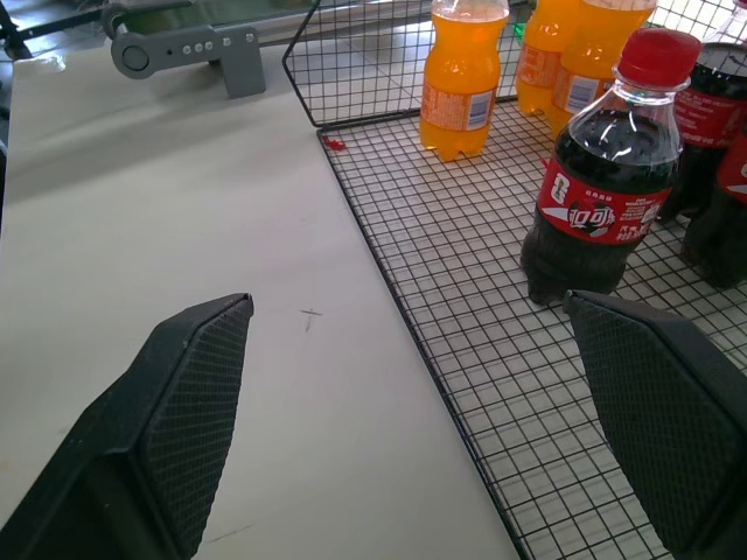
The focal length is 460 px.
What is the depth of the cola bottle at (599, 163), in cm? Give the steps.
Actual span: about 6.1 cm
Opposite edges: (555, 146), (669, 191)
Apparent span = sqrt((669 - 555)^2 + (191 - 146)^2) = 123 px
Depth = focal length * actual span / apparent span = 460 * 6.1 / 123 = 22.8 cm
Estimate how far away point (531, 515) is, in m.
0.209
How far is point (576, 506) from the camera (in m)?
0.210
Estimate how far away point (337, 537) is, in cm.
20.5
